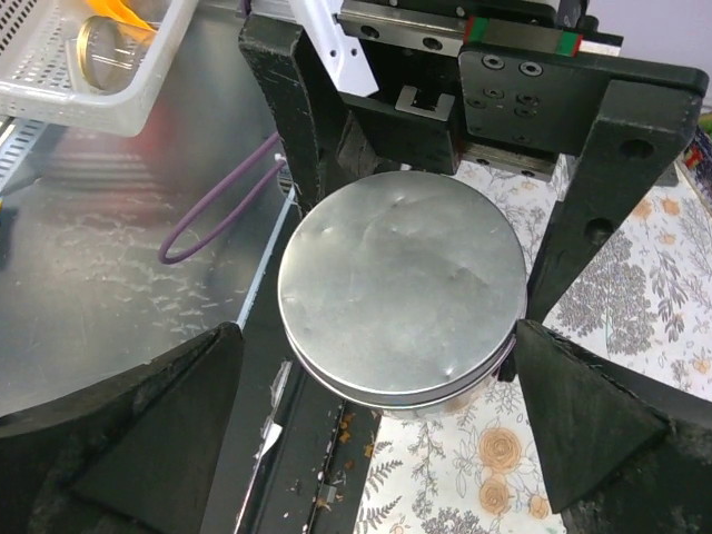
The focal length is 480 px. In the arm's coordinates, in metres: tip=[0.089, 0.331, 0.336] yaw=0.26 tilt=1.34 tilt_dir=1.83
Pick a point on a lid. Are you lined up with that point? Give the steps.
Lid: pixel (403, 288)
Where the gripper would land if lowered straight down: (376, 331)
Offset right in the image ≈ 0.008 m
Offset up in the image ≈ 0.014 m
Image right, in the arm's axes = (cos(yaw), sin(yaw)) = (cos(0.26), sin(0.26)) = (0.966, 0.257)
Image up, in the arm's axes = (-sin(yaw), cos(yaw)) = (-0.257, 0.966)
Move = offset right × image right + offset up × image up = 0.008 × (0.966, 0.257) + 0.014 × (-0.257, 0.966) = (0.004, 0.016) m
Goal = tip + move = (0.089, 0.331) + (0.004, 0.016) = (0.093, 0.347) m
Length of the move = √(0.004² + 0.016²) = 0.016 m
Lined up (within 0.02 m)? 0.016 < 0.02, so yes
